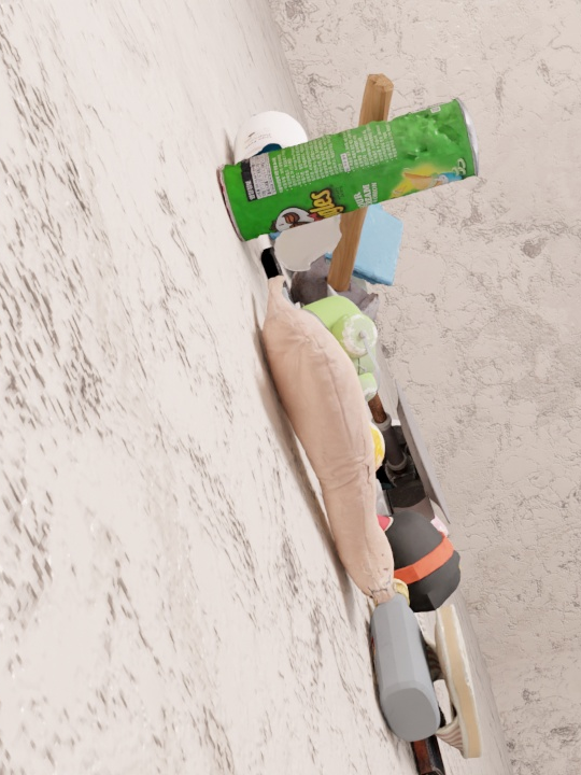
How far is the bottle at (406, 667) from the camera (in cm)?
91.0
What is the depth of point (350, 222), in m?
0.971
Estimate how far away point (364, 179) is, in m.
0.836
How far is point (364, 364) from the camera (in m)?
1.132
